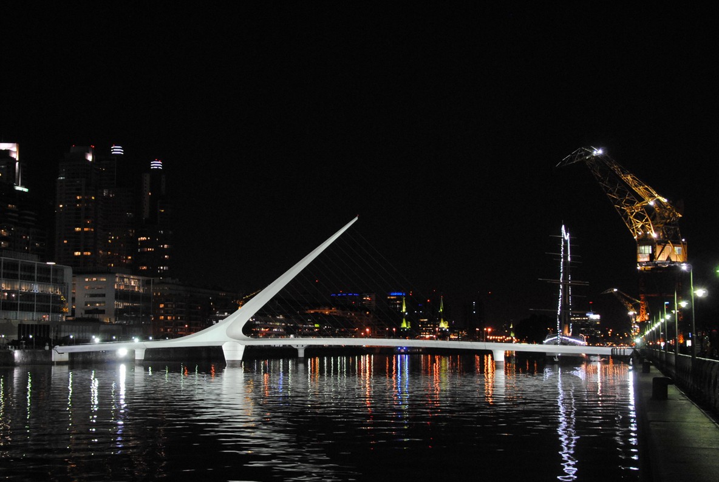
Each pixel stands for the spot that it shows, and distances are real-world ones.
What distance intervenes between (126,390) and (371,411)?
17.6 metres

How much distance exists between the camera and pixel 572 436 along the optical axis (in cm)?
2267

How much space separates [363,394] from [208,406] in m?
11.2

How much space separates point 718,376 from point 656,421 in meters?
2.66

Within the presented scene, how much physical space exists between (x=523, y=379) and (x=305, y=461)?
152 feet

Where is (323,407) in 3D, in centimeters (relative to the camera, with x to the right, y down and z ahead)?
(-130, 604, 3355)

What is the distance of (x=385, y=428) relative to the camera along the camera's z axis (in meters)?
24.6

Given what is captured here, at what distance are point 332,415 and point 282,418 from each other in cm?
222

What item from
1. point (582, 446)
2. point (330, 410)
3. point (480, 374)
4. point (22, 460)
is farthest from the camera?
point (480, 374)

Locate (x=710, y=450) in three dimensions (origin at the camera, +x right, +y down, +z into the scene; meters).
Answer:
(5.14, 3.07, 13.83)

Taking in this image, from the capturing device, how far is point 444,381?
195 ft

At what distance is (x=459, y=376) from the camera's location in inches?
2712

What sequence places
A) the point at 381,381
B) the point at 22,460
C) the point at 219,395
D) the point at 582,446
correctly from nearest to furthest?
the point at 22,460, the point at 582,446, the point at 219,395, the point at 381,381

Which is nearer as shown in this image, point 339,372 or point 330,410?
point 330,410

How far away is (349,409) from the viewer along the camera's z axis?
106ft

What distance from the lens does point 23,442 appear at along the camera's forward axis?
2048cm

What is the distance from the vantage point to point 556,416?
29233 mm

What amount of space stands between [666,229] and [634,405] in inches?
1828

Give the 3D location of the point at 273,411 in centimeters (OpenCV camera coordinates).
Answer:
(-288, 572, 3079)

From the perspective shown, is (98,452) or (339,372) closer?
(98,452)

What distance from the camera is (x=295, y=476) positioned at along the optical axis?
15495 mm

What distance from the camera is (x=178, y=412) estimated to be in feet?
97.8

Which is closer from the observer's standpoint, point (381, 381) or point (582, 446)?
point (582, 446)
